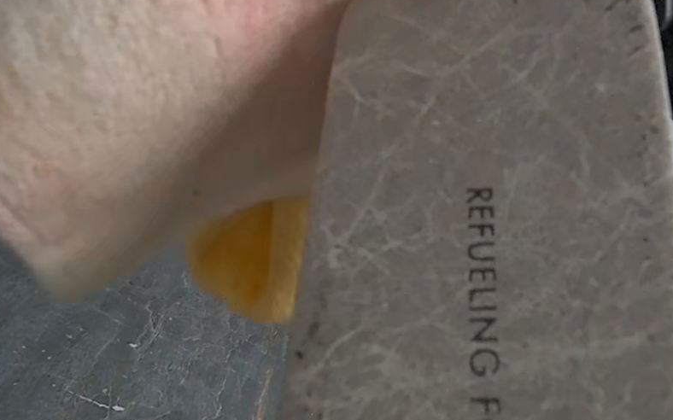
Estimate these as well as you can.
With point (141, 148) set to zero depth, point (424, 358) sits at -3.6 centimeters.
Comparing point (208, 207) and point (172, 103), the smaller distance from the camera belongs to point (172, 103).
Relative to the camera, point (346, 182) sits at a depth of 11.2 centimeters.
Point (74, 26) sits 11.6 centimeters from the camera.
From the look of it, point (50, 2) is 11.5 centimeters from the camera.
